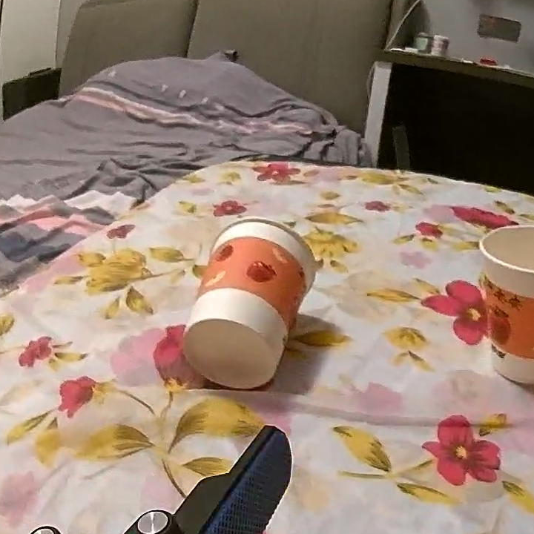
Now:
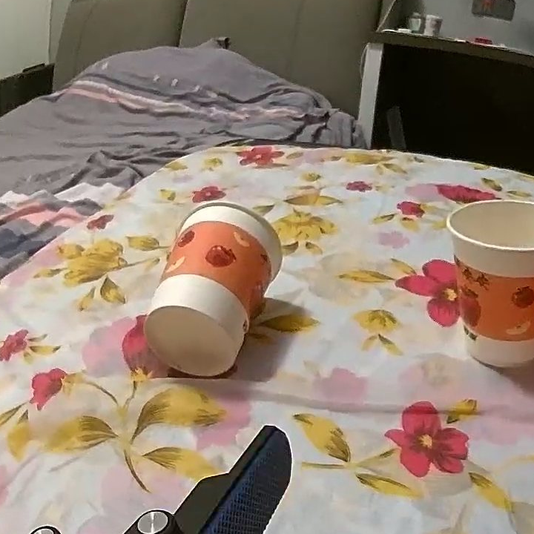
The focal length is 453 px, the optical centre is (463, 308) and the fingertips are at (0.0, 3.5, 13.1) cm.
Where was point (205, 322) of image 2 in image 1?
[249, 336]
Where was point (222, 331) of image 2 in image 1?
[265, 344]
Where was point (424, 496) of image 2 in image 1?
[462, 503]
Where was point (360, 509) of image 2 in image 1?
[402, 515]
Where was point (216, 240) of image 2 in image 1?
[256, 256]
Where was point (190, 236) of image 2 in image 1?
[229, 250]
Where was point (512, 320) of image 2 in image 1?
out of view
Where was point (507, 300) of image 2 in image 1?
out of view
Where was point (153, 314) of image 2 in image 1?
[195, 326]
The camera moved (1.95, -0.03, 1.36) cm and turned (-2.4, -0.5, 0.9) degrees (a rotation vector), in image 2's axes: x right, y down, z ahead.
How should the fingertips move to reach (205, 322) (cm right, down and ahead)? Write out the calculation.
Match in image 1: (249, 336)
Lens distortion: too large to triangulate
Depth by eye ≈ 18.8 cm
Right of the camera ≈ -12.1 cm
Down from the camera ≈ 0.7 cm
From the fingertips = (right, down, depth) − fingertips = (-12.1, 0.7, 18.8) − (0.0, 3.5, 13.1) = (-12.1, -2.8, 5.7) cm
Would the fingertips close on that exact spot? no
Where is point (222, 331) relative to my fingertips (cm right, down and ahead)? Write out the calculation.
Match in image 1: (265, 344)
Lens distortion: too large to triangulate
Depth by eye ≈ 19.3 cm
Right of the camera ≈ -11.4 cm
Down from the camera ≈ 1.1 cm
From the fingertips = (right, down, depth) − fingertips = (-11.4, 1.1, 19.3) − (0.0, 3.5, 13.1) = (-11.4, -2.4, 6.2) cm
Would the fingertips close on that exact spot? no
